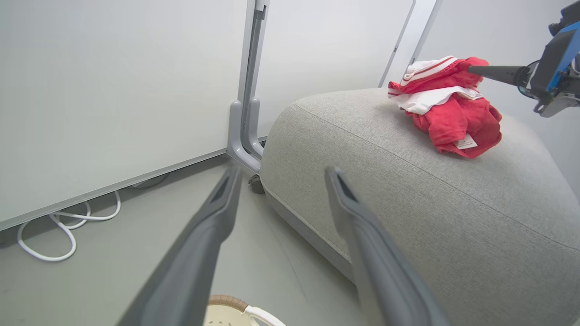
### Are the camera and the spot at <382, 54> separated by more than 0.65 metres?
yep

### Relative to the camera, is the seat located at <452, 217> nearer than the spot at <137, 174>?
yep

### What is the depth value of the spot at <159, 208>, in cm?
The spot at <159, 208> sits about 57.0 centimetres away.

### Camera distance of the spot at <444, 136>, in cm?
I'd estimate 32.0 centimetres.

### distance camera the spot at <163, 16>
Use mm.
Roughly 422 millimetres from the viewpoint.

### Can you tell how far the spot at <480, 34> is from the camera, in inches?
The spot at <480, 34> sits about 41.1 inches away.

